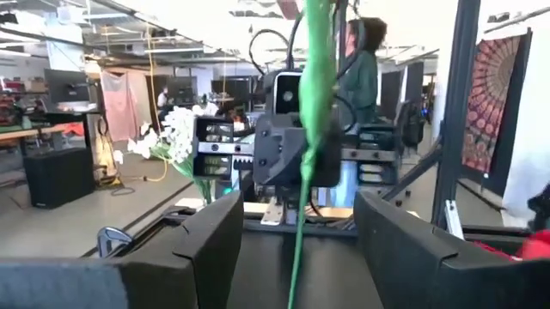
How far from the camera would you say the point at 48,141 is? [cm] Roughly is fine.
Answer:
325 centimetres
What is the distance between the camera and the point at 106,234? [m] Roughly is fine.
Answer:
0.66 metres
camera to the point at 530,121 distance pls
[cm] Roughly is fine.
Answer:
254 centimetres
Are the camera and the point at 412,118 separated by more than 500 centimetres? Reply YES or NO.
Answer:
NO
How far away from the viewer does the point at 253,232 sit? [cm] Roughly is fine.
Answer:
73 centimetres
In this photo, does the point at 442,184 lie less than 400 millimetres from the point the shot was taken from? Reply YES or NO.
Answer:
NO
